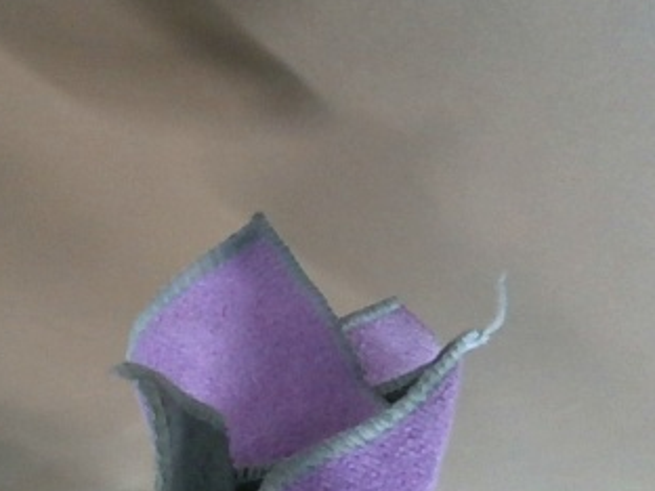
point (93, 242)-point (412, 368) closer to camera: Point (412, 368).
distance camera to point (286, 443): 18.2 centimeters.
farther target (point (473, 292), point (183, 284)): Point (473, 292).
depth at point (53, 233): 40.8 centimeters.
lens-to-point (118, 26) distance: 30.7 centimeters.
3D distance between point (53, 233) and point (93, 242): 2.1 centimeters.
